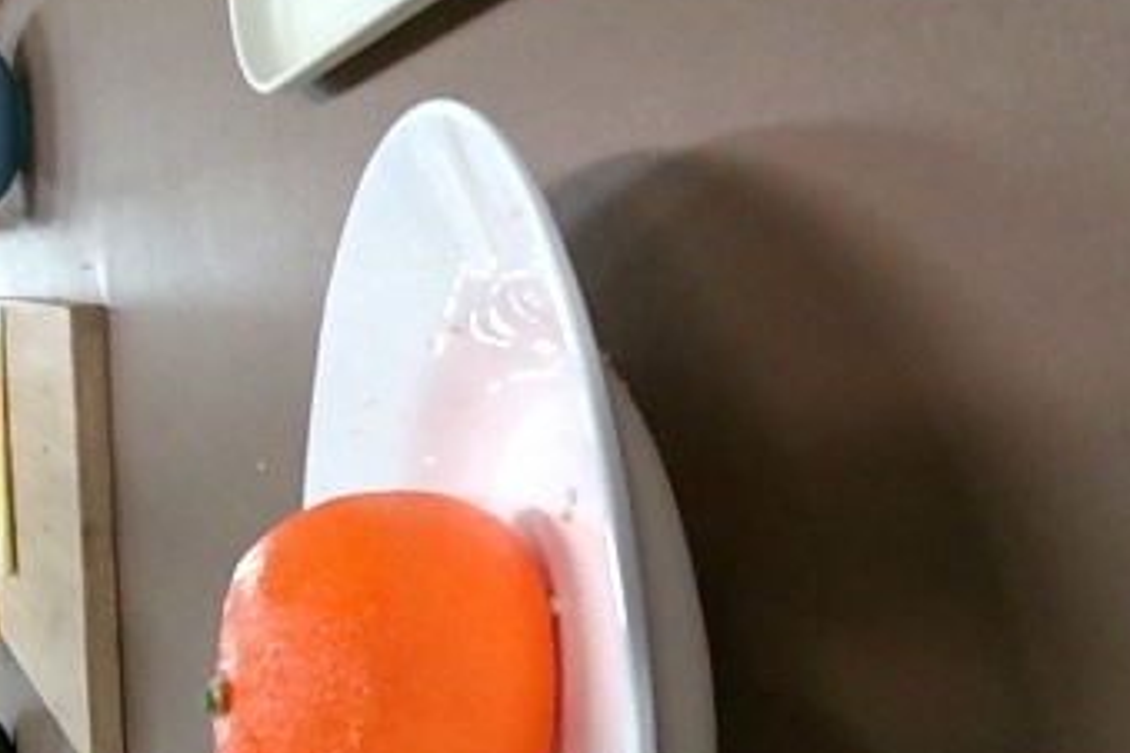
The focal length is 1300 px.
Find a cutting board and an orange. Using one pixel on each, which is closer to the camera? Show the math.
Cutting board: at (58, 611), depth: about 71.7 cm
Orange: at (385, 694), depth: about 20.8 cm
Depths: 20.8 < 71.7
Closer to the camera: orange
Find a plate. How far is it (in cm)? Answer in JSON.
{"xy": [465, 384], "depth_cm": 26.2}
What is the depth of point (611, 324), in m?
0.257
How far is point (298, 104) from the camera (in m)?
0.396
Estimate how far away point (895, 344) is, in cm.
19.4
